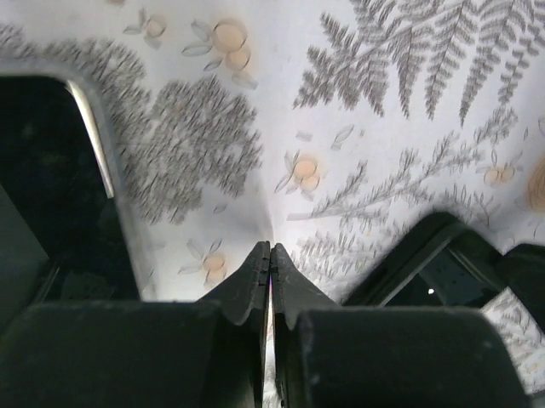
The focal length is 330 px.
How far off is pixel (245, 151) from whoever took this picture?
Maybe 0.136 meters.
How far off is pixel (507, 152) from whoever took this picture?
Maybe 0.170 meters.
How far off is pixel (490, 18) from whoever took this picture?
Maybe 0.135 meters.
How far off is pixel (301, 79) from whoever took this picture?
Maybe 0.128 meters.
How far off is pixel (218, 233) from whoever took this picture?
Maybe 0.151 meters.
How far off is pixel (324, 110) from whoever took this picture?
Maybe 0.136 meters.
